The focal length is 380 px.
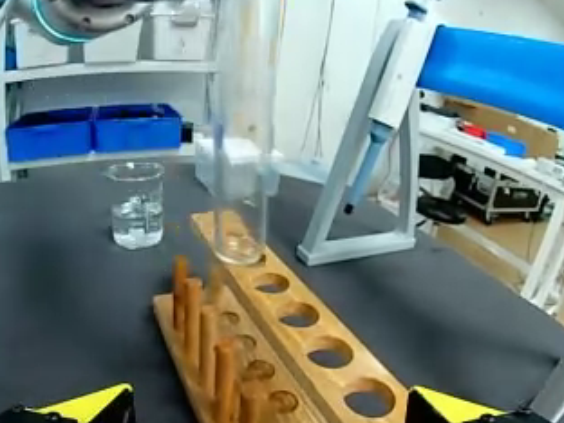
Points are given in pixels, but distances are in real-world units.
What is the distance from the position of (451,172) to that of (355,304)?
2.106 metres

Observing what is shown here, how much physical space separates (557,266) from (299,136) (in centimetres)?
190.7

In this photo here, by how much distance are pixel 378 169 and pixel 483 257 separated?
43.23 inches

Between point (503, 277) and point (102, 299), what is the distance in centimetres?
244.7

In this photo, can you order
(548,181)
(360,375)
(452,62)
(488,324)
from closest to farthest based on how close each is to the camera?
1. (360,375)
2. (452,62)
3. (488,324)
4. (548,181)

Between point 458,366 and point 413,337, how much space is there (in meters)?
0.050

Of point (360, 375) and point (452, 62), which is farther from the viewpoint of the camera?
point (452, 62)

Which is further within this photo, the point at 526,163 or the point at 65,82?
the point at 65,82

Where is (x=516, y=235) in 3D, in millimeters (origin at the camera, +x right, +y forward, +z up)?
(2042, 2882, -156)

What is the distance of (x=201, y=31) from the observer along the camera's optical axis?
161.2 cm

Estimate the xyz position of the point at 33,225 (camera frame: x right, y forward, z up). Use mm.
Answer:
(-327, 428, -9)

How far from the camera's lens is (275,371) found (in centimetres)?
23.8

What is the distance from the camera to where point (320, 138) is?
2.824m

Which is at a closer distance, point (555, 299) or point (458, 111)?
point (555, 299)

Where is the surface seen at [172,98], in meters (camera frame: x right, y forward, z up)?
(-0.663, 2.219, 0.708)

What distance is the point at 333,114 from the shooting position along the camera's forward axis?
2798 millimetres

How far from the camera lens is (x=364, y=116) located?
370 millimetres

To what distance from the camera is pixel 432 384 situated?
10.02 inches

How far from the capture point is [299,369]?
15.3cm

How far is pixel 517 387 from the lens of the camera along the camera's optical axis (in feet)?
0.816

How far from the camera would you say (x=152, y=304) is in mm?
313

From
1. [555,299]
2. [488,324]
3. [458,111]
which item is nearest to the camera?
[488,324]

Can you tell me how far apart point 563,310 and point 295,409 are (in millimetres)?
2398
